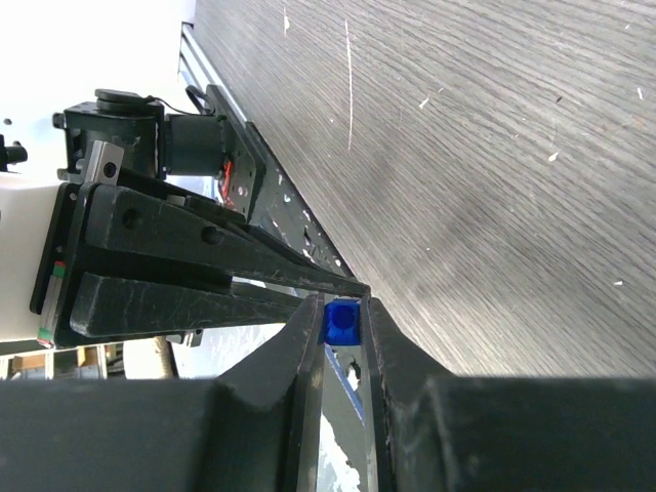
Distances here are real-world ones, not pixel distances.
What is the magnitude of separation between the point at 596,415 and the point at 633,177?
13.0cm

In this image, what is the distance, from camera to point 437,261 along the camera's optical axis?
0.213 metres

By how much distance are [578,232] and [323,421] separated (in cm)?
23.8

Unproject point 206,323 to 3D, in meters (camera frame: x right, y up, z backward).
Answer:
(-0.050, -0.032, -0.186)

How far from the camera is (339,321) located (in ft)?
0.443

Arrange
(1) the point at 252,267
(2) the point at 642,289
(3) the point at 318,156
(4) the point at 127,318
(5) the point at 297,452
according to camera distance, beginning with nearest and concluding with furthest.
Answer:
(5) the point at 297,452, (2) the point at 642,289, (4) the point at 127,318, (1) the point at 252,267, (3) the point at 318,156

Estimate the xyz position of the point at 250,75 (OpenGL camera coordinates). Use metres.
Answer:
(-0.074, 0.164, -0.432)

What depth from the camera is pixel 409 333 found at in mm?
234

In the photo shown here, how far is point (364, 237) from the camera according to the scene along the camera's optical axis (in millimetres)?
269

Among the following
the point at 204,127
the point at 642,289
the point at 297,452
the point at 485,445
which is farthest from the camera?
the point at 204,127

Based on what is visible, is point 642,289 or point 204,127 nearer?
point 642,289

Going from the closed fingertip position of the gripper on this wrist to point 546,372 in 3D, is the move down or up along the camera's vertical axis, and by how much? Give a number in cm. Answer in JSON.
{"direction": "down", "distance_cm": 2.8}

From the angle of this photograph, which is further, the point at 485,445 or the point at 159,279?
the point at 159,279

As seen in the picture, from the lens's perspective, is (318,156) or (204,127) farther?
(204,127)

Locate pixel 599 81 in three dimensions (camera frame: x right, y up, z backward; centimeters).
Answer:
(8.9, 5.4, -14.0)

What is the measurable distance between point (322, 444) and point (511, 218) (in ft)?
0.760

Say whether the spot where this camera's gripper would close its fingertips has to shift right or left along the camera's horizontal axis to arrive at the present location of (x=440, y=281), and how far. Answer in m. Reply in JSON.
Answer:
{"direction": "right", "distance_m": 0.050}

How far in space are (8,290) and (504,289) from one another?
18.3 centimetres

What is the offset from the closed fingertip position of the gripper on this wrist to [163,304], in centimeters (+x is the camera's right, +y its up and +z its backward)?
(-6.8, -0.3, -2.5)

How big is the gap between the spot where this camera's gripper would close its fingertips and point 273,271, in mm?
54

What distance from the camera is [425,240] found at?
220mm

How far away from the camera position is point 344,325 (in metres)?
0.135

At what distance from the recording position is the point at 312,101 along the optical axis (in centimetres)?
32.1

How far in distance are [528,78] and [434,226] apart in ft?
0.254

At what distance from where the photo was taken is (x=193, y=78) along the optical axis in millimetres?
636

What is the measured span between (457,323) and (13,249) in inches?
6.97

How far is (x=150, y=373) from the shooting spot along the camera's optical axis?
39.88 inches
